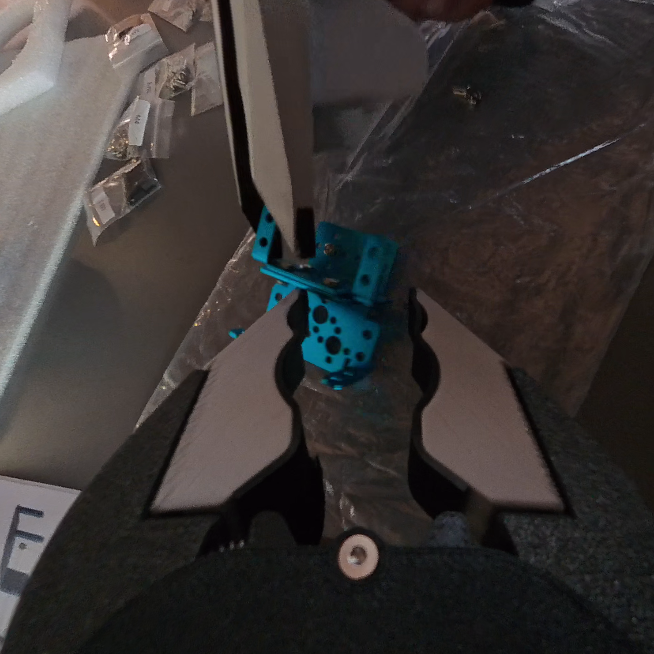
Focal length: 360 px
Q: At what distance from the camera does the blue perforated metal bracket assembly at column 336, row 306 appear?
A: approximately 145mm
Q: Depth to the spot at pixel column 329, row 54, please.
A: approximately 103mm
Q: Next, the distance between the blue perforated metal bracket assembly at column 336, row 306 and the spot at pixel column 422, row 143.
A: approximately 96mm
Q: Depth reading at the spot at pixel column 155, row 476?
A: approximately 70mm
Q: depth from camera for the spot at pixel column 512, row 646
A: approximately 41mm
Q: Taking the spot at pixel column 480, row 286 as the closer one, how much farther is the spot at pixel column 422, row 143?
A: approximately 28mm
Q: Is the spot at pixel column 612, row 67 more distant from the camera than 90mm? Write 1 for yes and 0 for no.
A: 1
Q: Find the distance between the spot at pixel column 336, row 253 and the camera.
A: approximately 146mm
